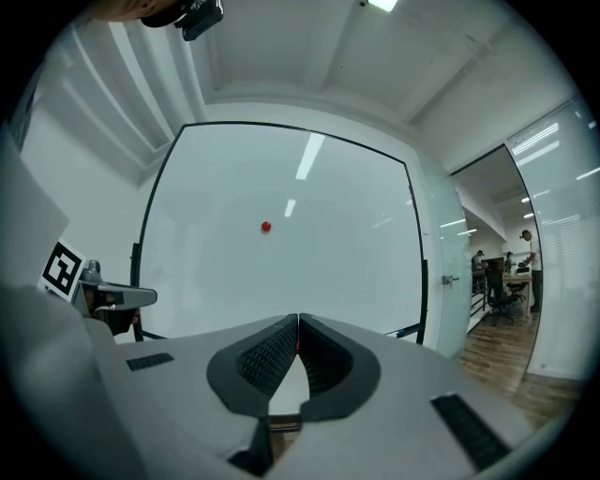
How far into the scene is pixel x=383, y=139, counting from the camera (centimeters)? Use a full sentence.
Pixel x=383, y=139 has a depth from the camera of 111.8 cm.
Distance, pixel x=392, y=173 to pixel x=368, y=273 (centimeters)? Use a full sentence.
Going straight from pixel x=392, y=173 to pixel x=368, y=273 covers 53.3 cm.
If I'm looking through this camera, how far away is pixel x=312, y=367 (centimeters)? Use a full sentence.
Seen from the camera, pixel x=312, y=367 lies at a depth of 8.4 cm.
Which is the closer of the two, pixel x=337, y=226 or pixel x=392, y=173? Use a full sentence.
For pixel x=337, y=226 versus pixel x=392, y=173, closer to the camera is pixel x=337, y=226.
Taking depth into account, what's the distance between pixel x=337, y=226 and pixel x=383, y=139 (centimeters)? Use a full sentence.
In the real scene, pixel x=337, y=226 and pixel x=383, y=139 are separated by 137.2 cm, point to point.
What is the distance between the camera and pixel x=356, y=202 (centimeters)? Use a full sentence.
The range from the camera to pixel x=356, y=202 is 53.0 cm.
